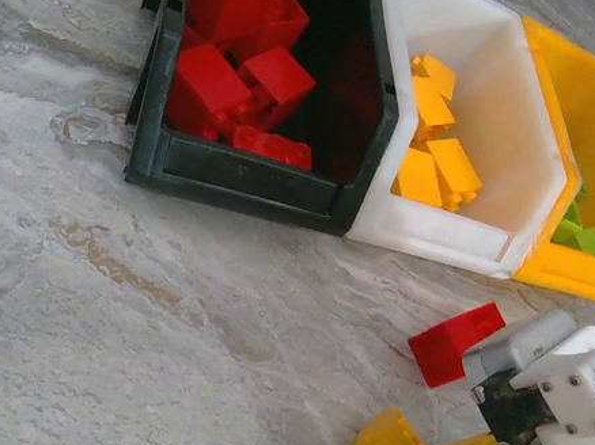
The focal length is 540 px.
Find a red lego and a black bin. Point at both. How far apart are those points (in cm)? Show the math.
Red lego: pixel (247, 134), depth ≈ 29.0 cm
Black bin: pixel (341, 48), depth ≈ 30.9 cm
Difference across the image ≈ 7.9 cm
Depth difference = 30.9 - 29.0 = 1.9 cm
Total distance = √(difference across the image² + depth difference²) = √(7.9² + 1.9²) = 8.1 cm
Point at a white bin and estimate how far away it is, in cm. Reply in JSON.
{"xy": [438, 16], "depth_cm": 35.4}
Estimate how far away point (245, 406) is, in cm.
25.6
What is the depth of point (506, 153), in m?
0.34
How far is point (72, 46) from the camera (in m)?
0.29
